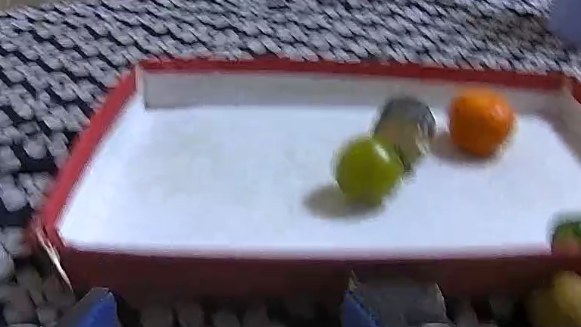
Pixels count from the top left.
For the red-rimmed white tray at (195, 183) to reach the location of the green tomato at (368, 167), what distances along the camera's left/right, up/down and forward/back are needed? Answer in cm.
right by 8.8, up by 0.9, back by 3.6
The green tomato at (368, 167) narrower than 1.5 centimeters?
No.
